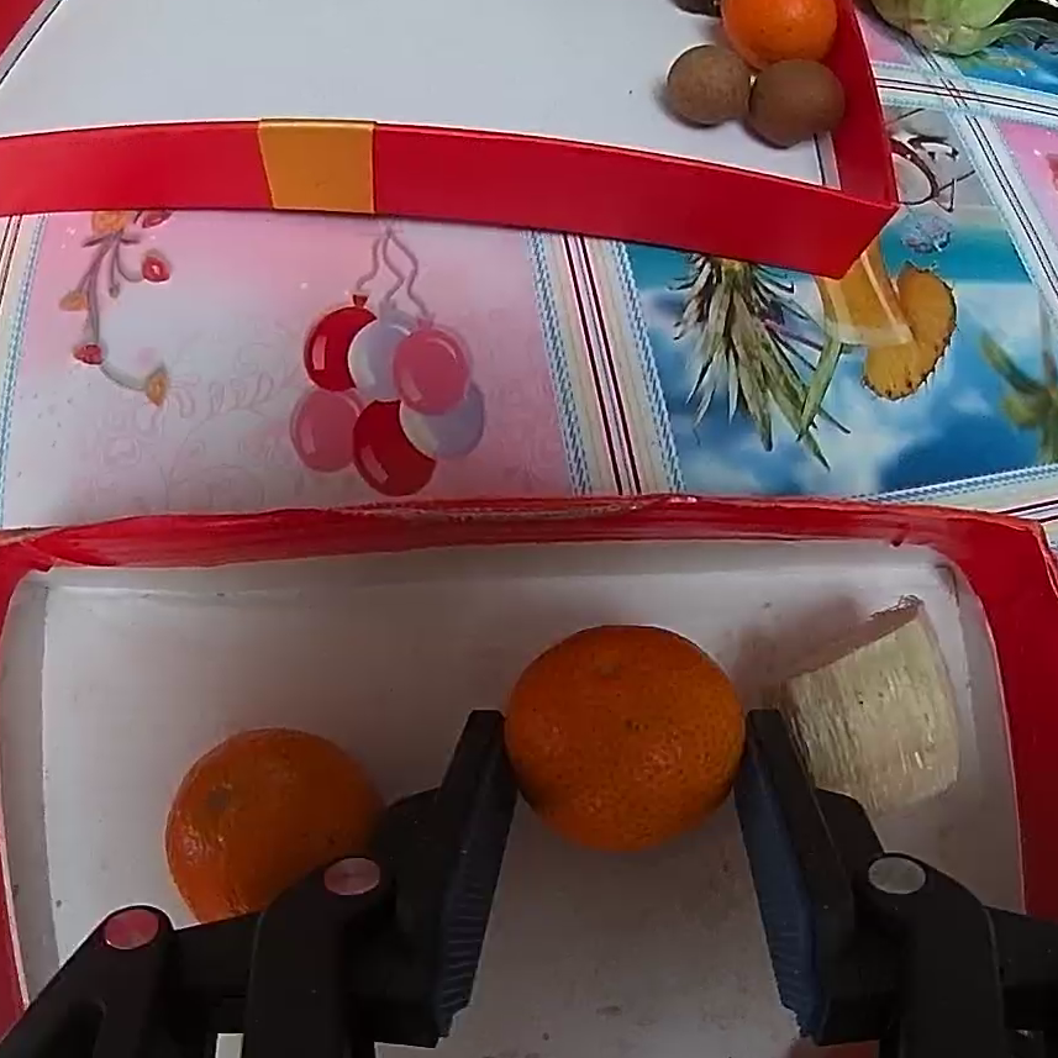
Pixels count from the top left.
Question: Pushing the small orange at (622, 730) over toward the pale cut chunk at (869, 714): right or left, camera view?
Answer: right

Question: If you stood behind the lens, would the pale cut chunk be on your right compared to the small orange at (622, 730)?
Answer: yes

